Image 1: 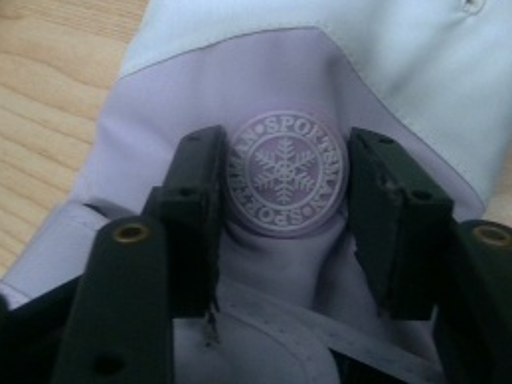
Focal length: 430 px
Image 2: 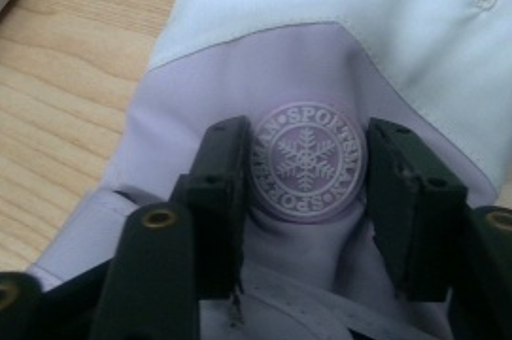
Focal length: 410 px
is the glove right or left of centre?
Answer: Right.
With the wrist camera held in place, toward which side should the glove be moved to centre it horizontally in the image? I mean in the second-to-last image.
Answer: Left.
